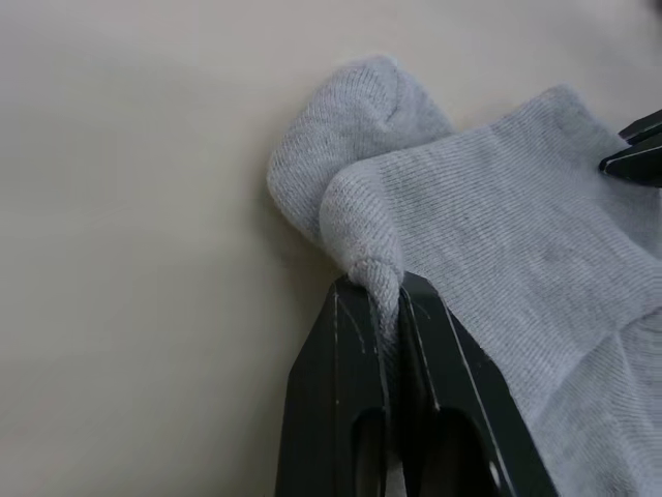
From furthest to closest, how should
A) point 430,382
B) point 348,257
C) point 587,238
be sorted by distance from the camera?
1. point 587,238
2. point 348,257
3. point 430,382

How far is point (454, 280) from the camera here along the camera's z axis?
0.10 m

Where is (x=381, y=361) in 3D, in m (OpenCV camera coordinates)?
(0.008, 0.017, 0.061)

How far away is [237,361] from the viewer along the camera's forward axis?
8.8 centimetres

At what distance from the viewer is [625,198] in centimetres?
14.1

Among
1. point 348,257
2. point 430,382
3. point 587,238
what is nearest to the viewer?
point 430,382

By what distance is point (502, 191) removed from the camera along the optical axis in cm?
11.7

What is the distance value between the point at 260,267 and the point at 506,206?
0.237 feet

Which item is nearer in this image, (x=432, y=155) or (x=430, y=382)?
(x=430, y=382)

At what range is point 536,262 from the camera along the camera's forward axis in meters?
0.11

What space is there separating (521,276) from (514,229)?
14 millimetres

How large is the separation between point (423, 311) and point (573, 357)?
0.06 m

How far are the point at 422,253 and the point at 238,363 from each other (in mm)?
51

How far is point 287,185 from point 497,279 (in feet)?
0.19

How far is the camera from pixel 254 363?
8.9 cm

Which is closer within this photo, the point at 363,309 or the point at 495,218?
the point at 363,309

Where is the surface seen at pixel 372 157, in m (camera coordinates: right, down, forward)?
(0.011, -0.023, 0.103)

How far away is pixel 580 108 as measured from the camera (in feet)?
0.47

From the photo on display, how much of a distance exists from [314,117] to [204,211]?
36 millimetres

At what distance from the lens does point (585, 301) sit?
11.1cm

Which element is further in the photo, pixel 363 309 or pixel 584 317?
pixel 584 317

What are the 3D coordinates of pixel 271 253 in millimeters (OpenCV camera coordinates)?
(-14, 1, 96)

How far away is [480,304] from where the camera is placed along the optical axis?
0.10 metres
